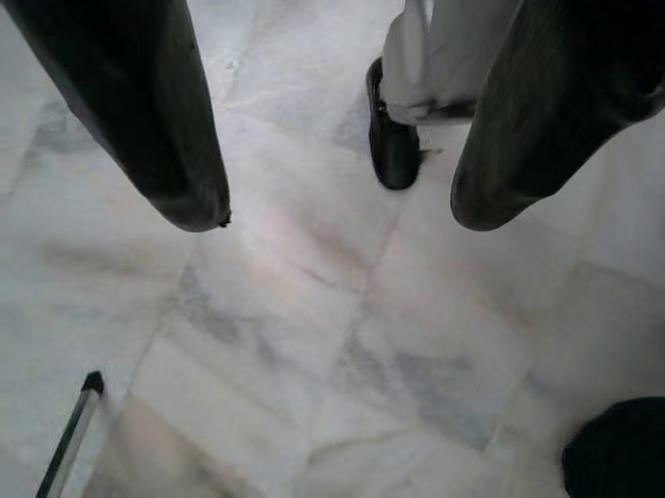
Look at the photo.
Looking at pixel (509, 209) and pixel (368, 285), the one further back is pixel (368, 285).
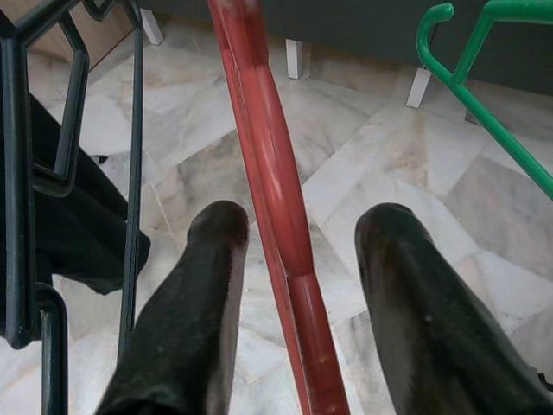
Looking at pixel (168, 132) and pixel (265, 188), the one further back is pixel (168, 132).
